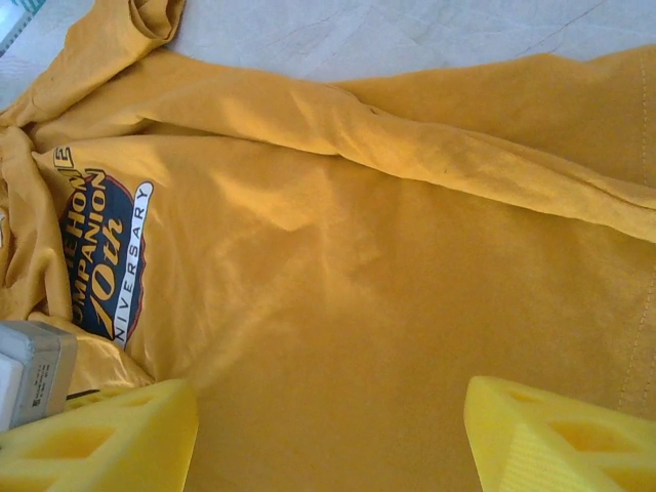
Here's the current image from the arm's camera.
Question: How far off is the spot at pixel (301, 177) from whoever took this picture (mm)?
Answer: Depth: 234 mm.

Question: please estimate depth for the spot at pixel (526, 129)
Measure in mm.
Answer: Around 171 mm.

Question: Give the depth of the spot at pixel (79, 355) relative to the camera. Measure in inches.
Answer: I'd say 13.4 in.

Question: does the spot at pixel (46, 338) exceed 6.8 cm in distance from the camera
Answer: yep

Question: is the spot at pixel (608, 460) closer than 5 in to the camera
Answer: yep

